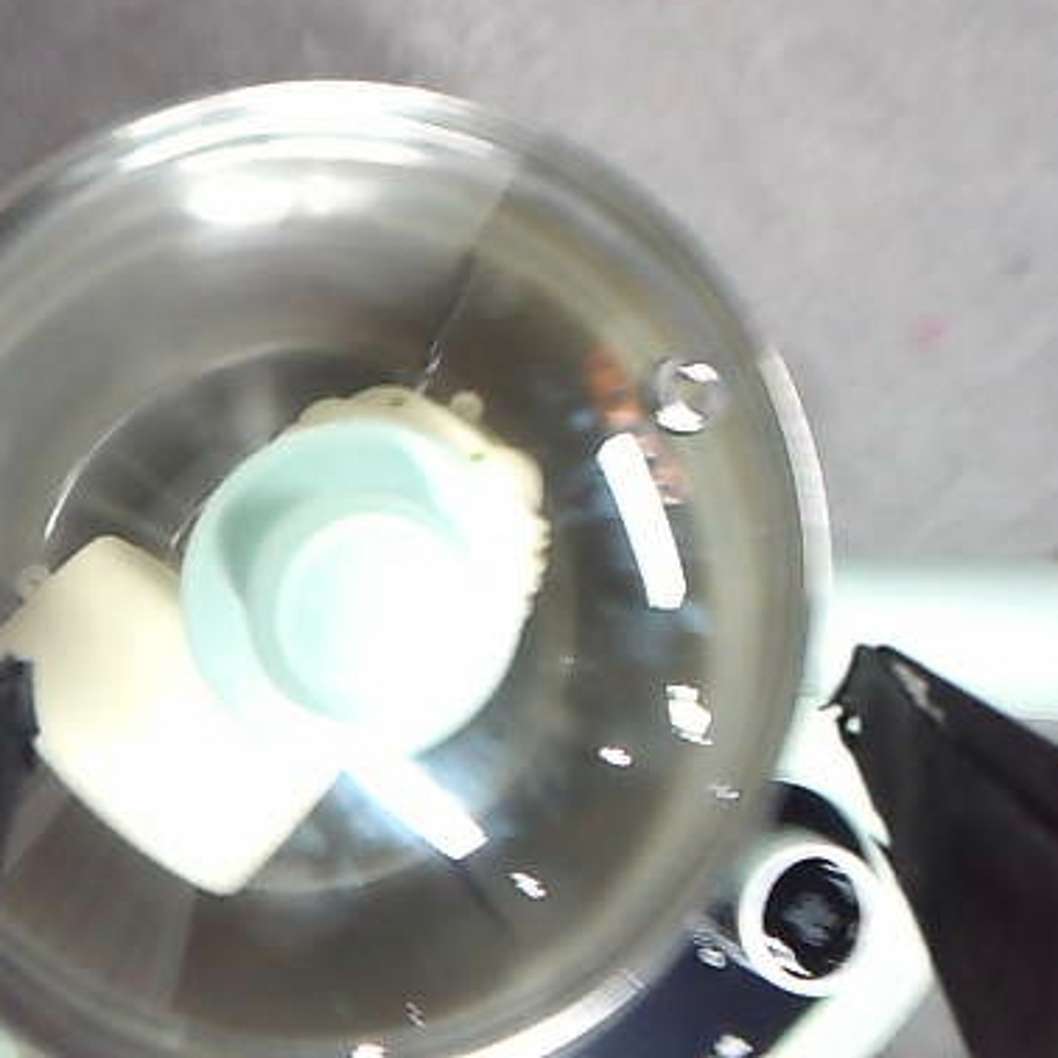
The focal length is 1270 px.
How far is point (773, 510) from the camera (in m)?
0.216
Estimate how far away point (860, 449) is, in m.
0.377
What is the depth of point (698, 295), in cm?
22.1
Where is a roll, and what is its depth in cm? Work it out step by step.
Position in the image: (132, 712)
Opposite edges: (37, 589), (276, 848)
Apparent size = √((276 - 37)² + (848 - 589)²) = 352 px
Physical size ≈ 6.0 cm
Distance from the camera = focal length · physical size / apparent size = 1270 · 6.0 / 352 = 21.6 cm
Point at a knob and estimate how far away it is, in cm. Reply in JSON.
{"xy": [370, 583], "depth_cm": 16.2}
